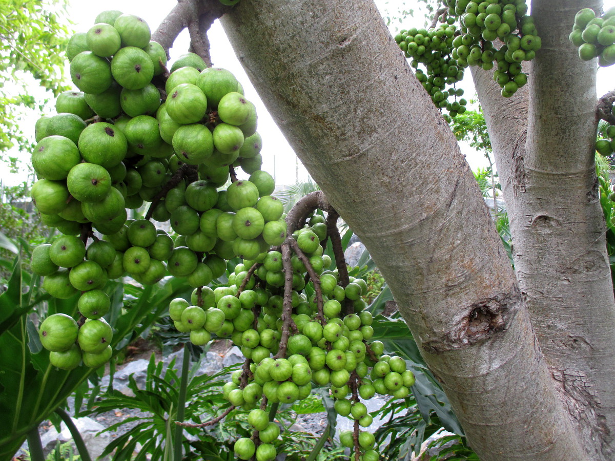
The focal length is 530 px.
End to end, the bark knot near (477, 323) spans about 5 inches.
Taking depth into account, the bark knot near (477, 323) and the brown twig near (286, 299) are 9 inches apart.
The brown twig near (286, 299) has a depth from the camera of 25 inches.
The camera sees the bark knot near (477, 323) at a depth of 24 inches.
